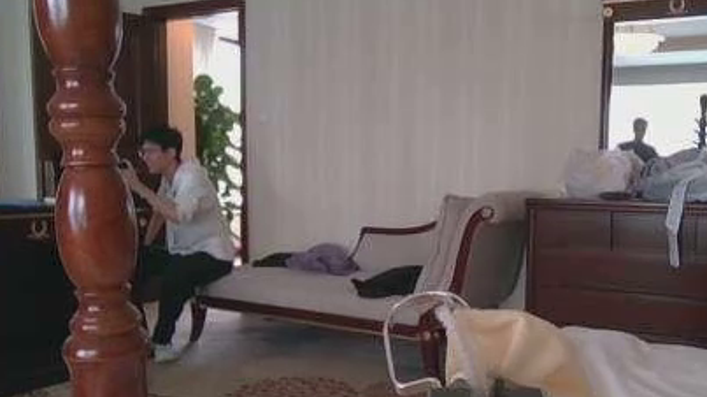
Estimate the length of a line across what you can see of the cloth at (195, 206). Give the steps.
Real size ≈ 52.1 cm
Edge pixels: (189, 158), (201, 252)
Size in pixels = √((201 - 189)² + (252 - 158)²) = 95 px
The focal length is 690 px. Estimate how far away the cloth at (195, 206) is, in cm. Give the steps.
Depth = focal length × real size / size in pixels = 690 × 52.1 / 95 = 378.4 cm
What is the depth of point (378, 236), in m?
4.088
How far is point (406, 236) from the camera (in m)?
3.984
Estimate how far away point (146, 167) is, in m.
3.800
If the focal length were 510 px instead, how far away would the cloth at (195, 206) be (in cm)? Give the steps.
Depth = focal length × real size / size in pixels = 510 × 52.1 / 95 = 279.7 cm
